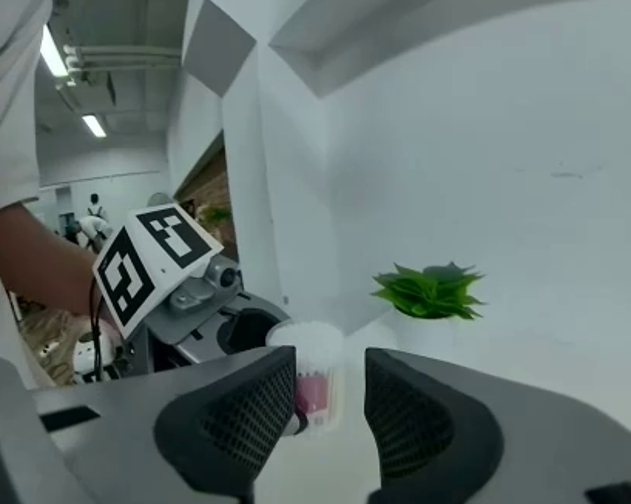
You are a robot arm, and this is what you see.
**Does the container at pixel <315, 375> sit beyond the 2in mark from the camera? Reply YES or NO.**
YES

**Which sits in front relative to the camera, the spot at pixel <118, 239> or the spot at pixel <472, 53>?**
Between the spot at pixel <118, 239> and the spot at pixel <472, 53>, the one more in the foreground is the spot at pixel <118, 239>.

**From the camera, how far is the spot at pixel <151, 275>?**
Measured from the camera, the spot at pixel <151, 275> is 5.0in away.

**Depth to the spot at pixel <349, 107>, please.**
The spot at pixel <349, 107> sits 21.8in from the camera.

**Please compute the straight-line distance between the spot at pixel <349, 107> and the container at pixel <315, 375>.**
The vector from the spot at pixel <349, 107> to the container at pixel <315, 375> has a length of 24.7in.

**distance the spot at pixel <363, 79> and the spot at pixel <118, 239>**
Going straight from the spot at pixel <363, 79> to the spot at pixel <118, 239> covers 24.2in.

**Estimate the distance that separates the spot at pixel <151, 275> and the spot at pixel <472, 53>.**
Taking depth into account, the spot at pixel <151, 275> and the spot at pixel <472, 53> are 21.9in apart.

